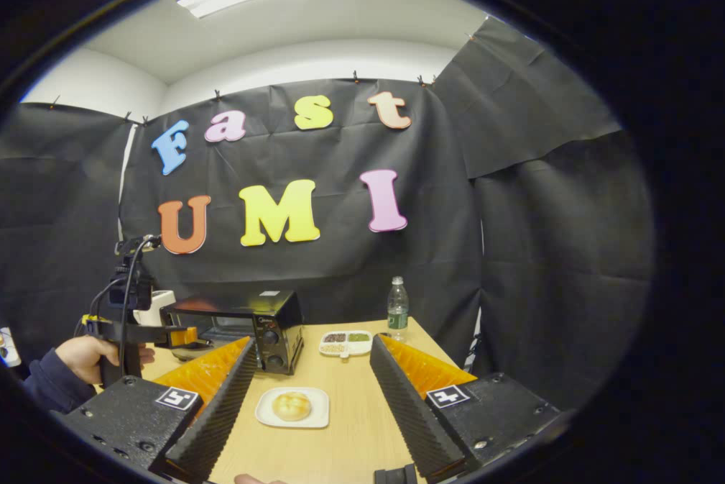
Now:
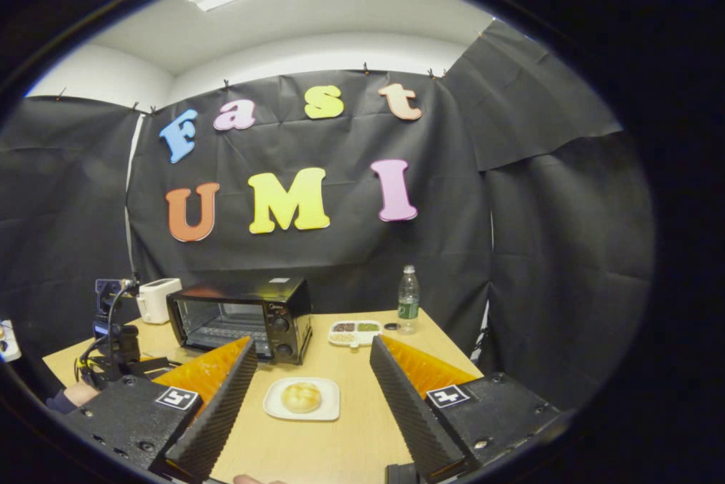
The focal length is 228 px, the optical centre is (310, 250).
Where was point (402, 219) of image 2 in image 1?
[391, 230]
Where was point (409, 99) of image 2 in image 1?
[399, 107]
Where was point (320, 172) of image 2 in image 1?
[310, 184]
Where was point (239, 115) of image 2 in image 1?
[230, 126]
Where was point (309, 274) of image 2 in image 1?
[300, 286]
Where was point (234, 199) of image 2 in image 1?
[225, 212]
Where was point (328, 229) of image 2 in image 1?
[319, 240]
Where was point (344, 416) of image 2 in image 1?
[333, 423]
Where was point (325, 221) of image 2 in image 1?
[315, 233]
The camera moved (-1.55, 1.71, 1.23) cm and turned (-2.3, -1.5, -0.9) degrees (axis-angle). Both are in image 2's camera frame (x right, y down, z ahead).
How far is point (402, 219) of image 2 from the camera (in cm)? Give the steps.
In image 1: (391, 230)
Lens distortion: small
Corrected for the turn = (391, 230) rotated by (2.3, 1.5, 0.9) degrees = (399, 222)
Parallax in x = 399 - 402 = -3 px, too small to triangulate
Depth by eye ≈ 89.5 cm
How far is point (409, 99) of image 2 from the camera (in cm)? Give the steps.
In image 1: (399, 107)
Lens distortion: too large to triangulate
Depth by eye ≈ 84.8 cm
